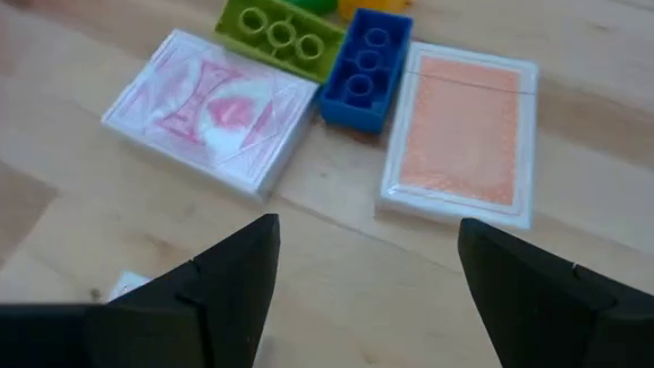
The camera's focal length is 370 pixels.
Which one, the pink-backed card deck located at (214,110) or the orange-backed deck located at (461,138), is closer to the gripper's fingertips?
the orange-backed deck

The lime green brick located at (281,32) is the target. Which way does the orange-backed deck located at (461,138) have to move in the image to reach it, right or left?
left

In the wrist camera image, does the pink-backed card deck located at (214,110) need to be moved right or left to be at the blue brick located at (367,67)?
right

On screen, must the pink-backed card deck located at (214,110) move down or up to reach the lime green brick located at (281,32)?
up

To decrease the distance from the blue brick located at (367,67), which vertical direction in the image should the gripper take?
up

